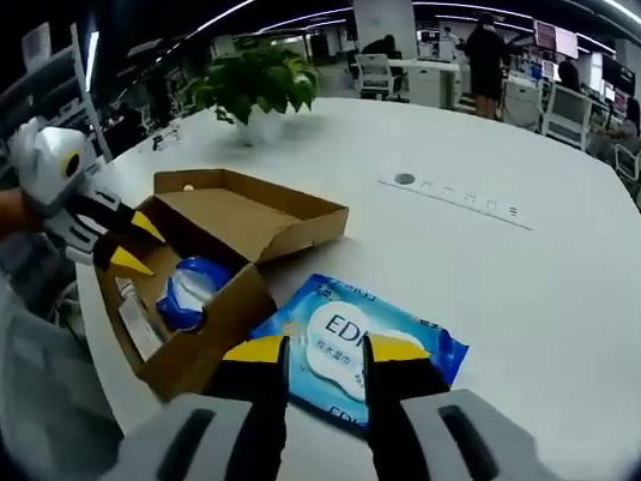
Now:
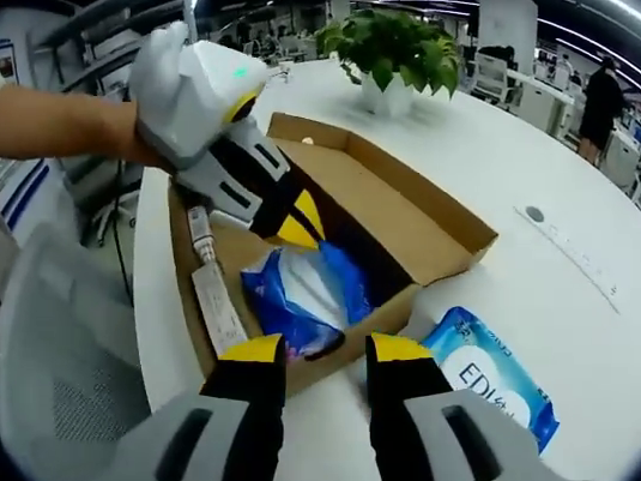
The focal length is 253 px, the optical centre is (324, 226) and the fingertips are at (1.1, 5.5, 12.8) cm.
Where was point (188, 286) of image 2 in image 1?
[118, 318]
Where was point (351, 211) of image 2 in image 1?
[207, 228]
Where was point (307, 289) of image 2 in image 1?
[192, 294]
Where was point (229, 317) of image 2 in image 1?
[145, 328]
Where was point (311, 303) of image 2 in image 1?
[195, 303]
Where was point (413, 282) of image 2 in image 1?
[249, 262]
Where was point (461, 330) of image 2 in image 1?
[322, 292]
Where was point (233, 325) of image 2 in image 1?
[148, 333]
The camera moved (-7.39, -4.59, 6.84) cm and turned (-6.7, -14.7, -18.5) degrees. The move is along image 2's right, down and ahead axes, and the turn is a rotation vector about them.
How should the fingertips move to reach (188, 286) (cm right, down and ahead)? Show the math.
In image 1: (118, 318)
Lens distortion: significant, but it mostly cancels in the depth
Corrected for the turn = (118, 318) rotated by (6.7, 14.7, 18.5) degrees = (201, 227)
Shift in y = 227 − 286 = -59 px
Pixels from centre = 227 − 226 = 1 px
Depth = (focal length × move down − pixels from centre × move ahead) ÷ shift = (253 × (-4.59) − 1 × 6.84) ÷ (-59) = (-1161.27 − 6.84) ÷ (-59) = -1168.11 ÷ (-59) = 19.8 cm
Right of the camera ≈ -12.1 cm
Down from the camera ≈ 5.4 cm
From the fingertips = (right, down, depth) − fingertips = (-12.1, 5.4, 19.8) − (1.1, 5.5, 12.8) = (-13.2, -0.1, 7.0) cm
Between the fingers? no
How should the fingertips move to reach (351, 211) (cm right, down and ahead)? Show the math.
In image 1: (207, 228)
Lens distortion: too large to triangulate
Depth by eye ≈ 22.0 cm
Right of the camera = (x − centre x) × depth ÷ focal length = (351 − 324) × 22.0 ÷ 253 = 2.3 cm
Down from the camera = (y − centre y) × depth ÷ focal length = (211 − 226) × 22.0 ÷ 253 = -1.3 cm
From the fingertips = (right, down, depth) − fingertips = (2.3, -1.3, 22.0) − (1.1, 5.5, 12.8) = (1.2, -6.8, 9.2) cm
Between the fingers? no
